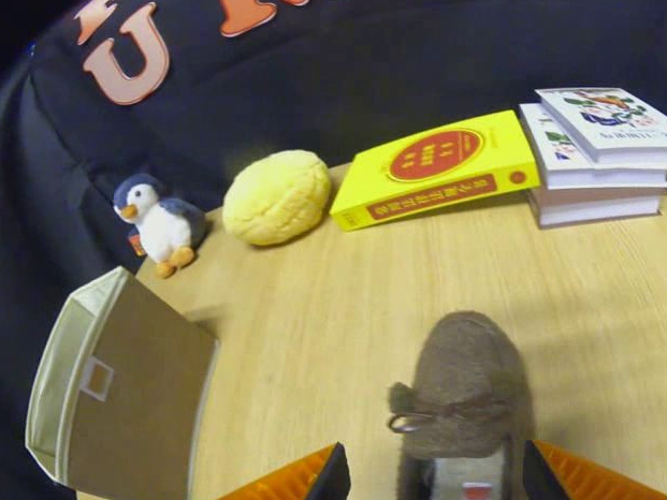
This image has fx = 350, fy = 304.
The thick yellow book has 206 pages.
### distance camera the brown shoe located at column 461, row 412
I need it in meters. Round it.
0.16 m

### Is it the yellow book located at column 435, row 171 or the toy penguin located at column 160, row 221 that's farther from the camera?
the toy penguin

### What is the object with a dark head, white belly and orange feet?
A penguin plush toy

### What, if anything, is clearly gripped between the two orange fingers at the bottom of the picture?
Nothing is clearly gripped

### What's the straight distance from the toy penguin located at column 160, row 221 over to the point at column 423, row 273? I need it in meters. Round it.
0.49 m

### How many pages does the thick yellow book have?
The thick yellow book has 206 pages.

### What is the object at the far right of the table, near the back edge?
A stack of books

